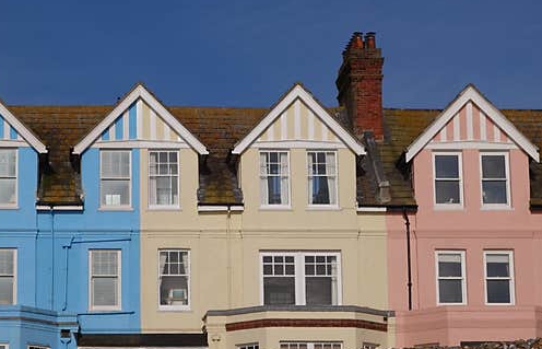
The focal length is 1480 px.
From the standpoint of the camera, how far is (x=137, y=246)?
42987 mm

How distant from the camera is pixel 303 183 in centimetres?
4396

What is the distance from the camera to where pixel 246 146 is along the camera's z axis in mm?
43693

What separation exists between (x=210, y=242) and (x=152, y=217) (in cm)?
185

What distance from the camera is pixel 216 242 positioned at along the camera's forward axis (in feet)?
142

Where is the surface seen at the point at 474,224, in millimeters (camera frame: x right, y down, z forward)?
(6056, 1498, 44377)

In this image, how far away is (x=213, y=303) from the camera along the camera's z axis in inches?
1684

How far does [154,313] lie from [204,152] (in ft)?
16.3

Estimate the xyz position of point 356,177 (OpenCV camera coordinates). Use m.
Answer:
(2.57, 0.10, 44.61)

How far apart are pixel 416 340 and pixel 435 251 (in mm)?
2987

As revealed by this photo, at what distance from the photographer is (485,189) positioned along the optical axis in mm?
44816

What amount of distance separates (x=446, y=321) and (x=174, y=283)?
7881 mm

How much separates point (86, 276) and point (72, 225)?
1.54 m

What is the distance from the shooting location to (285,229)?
43.5 meters

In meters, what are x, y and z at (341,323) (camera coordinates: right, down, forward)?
(1.96, 4.14, 41.31)

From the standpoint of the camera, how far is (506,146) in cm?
4468

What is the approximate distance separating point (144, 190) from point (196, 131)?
13.0 ft

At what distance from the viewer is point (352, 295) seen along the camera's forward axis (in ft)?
141
